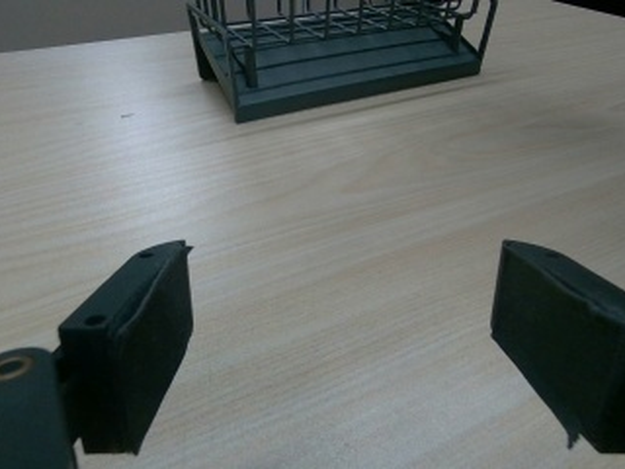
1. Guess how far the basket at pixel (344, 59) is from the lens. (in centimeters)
33 cm
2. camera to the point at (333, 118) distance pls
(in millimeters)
305 mm
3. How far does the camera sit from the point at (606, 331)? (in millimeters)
68 mm
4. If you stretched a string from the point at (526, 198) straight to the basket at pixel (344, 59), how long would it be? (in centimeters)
18 cm
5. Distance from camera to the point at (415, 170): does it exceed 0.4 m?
No
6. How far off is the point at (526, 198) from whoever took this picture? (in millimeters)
234 mm
